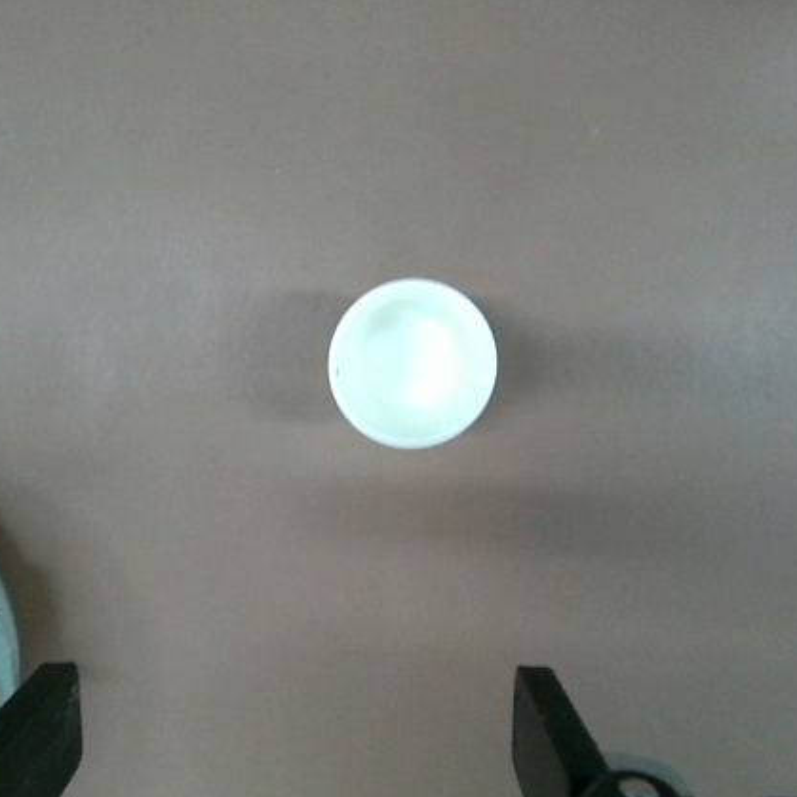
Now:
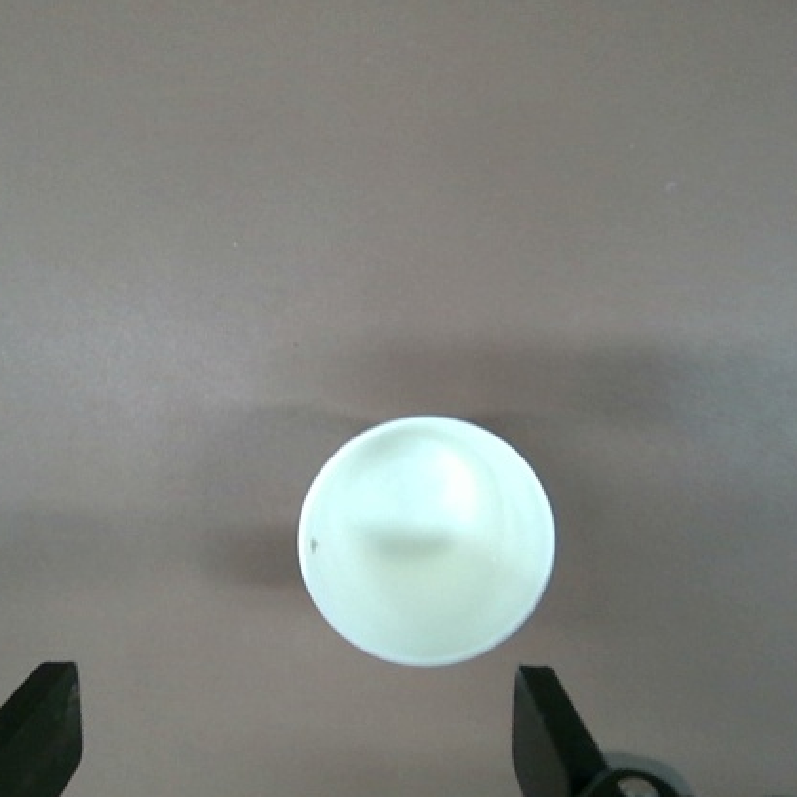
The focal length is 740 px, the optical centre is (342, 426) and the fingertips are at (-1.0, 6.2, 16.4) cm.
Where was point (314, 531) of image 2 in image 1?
[338, 362]
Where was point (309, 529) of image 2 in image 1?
[334, 361]
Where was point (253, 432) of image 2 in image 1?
[290, 311]
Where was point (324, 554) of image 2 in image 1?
[345, 378]
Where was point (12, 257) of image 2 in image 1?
[111, 176]
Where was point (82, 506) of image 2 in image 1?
[163, 365]
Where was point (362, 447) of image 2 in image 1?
[373, 305]
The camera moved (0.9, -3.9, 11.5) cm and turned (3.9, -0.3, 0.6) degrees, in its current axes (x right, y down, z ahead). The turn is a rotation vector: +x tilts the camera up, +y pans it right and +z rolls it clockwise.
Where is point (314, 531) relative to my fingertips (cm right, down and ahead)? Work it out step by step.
In image 1: (338, 362)
Lens distortion: small
Without the rotation = (338, 362) rotated by (-3.9, 0.3, -0.6) degrees = (341, 413)
Disparity in y = 413 − 531 = -118 px
Pixels from centre = 413 − 426 = -13 px
Depth = (focal length × move down − pixels from centre × move ahead) / disparity = (740 × (-3.9) − (-13) × 11.5) / (-118) = (-2886 − (-149.5)) / (-118) = -2736.5 / (-118) = 23.2 cm
Right of the camera = (x − centre x) × depth / focal length = (314 − 342) × 23.2 / 740 = -0.9 cm
Down from the camera = (y − centre y) × depth / focal length = (531 − 426) × 23.2 / 740 = 3.3 cm
From the fingertips = (right, down, depth) − fingertips = (-0.9, 3.3, 23.2) − (-1.0, 6.2, 16.4) = (0.1, -2.9, 6.8) cm
If I closed now, would that point be between the fingertips? no
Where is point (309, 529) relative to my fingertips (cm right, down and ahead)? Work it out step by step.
In image 1: (334, 361)
Lens distortion: small
Without the rotation = (334, 361) rotated by (-3.9, 0.3, -0.6) degrees = (337, 412)
Disparity in y = 412 − 529 = -117 px
Pixels from centre = 412 − 426 = -14 px
Depth = (focal length × move down − pixels from centre × move ahead) / disparity = (740 × (-3.9) − (-14) × 11.5) / (-117) = (-2886 − (-161)) / (-117) = -2725 / (-117) = 23.3 cm
Right of the camera = (x − centre x) × depth / focal length = (309 − 342) × 23.3 / 740 = -1.0 cm
Down from the camera = (y − centre y) × depth / focal length = (529 − 426) × 23.3 / 740 = 3.2 cm
From the fingertips = (right, down, depth) − fingertips = (-1.0, 3.2, 23.3) − (-1.0, 6.2, 16.4) = (0.0, -3.0, 6.9) cm
If I closed now, would that point be between the fingertips? no
